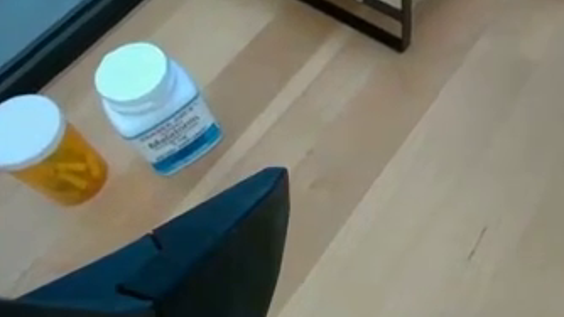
Taking depth into account, the point at [375, 7] and the point at [416, 107] are 7 centimeters apart.
The point at [296, 314] and the point at [63, 42] sit about 26 centimeters from each other.
In this photo, of the point at [416, 107] and the point at [451, 309], the one closer to the camera is the point at [451, 309].
distance from the point at [110, 21] to the point at [451, 309] is roughly 32 centimeters
The point at [110, 21] has a depth from the camera of 44 centimeters.
